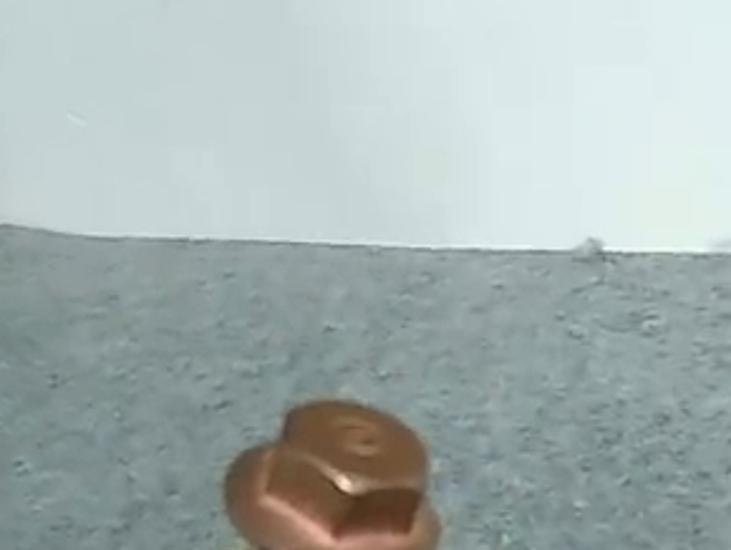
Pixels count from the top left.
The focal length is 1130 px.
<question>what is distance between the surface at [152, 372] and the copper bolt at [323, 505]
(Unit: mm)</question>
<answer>408 mm</answer>
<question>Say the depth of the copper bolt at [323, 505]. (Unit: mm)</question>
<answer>104 mm</answer>
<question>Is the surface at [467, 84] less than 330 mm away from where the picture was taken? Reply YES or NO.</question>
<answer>NO</answer>
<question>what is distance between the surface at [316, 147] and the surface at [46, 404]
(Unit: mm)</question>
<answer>186 mm</answer>
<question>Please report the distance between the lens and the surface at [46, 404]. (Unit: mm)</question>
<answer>496 mm</answer>
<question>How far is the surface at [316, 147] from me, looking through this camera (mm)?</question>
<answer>579 mm</answer>
